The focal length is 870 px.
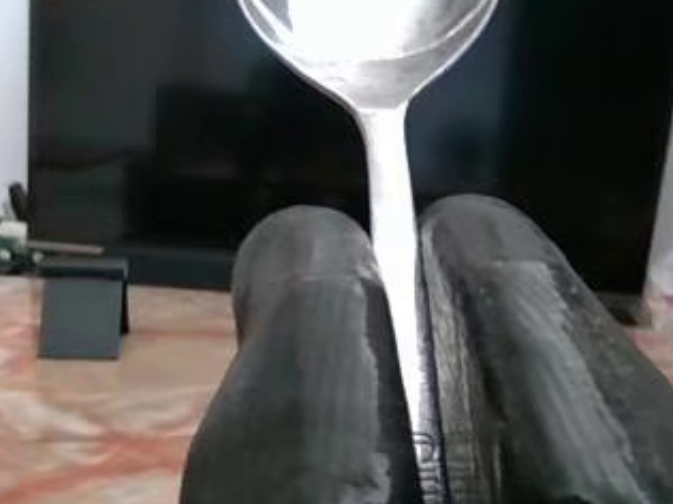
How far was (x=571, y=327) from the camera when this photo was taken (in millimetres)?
72

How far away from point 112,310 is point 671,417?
26.29 inches

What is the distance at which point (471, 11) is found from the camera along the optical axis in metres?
0.119

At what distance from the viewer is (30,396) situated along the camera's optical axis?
23.95 inches

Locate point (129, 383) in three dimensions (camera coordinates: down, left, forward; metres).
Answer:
(0.101, 0.158, 0.649)

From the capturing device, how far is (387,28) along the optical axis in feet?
0.384

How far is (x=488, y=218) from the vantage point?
91 mm

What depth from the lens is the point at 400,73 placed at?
0.116m

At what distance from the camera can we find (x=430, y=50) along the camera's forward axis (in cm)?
11.7

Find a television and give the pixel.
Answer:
(154, 90)

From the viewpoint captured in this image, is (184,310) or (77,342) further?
(184,310)

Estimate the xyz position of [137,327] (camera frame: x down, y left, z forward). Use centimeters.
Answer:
(7.1, 18.4, 79.1)

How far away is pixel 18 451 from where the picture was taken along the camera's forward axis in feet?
1.704

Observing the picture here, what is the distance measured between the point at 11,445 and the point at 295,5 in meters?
0.482

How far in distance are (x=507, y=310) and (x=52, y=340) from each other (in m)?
0.665

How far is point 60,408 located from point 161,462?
4.35 inches
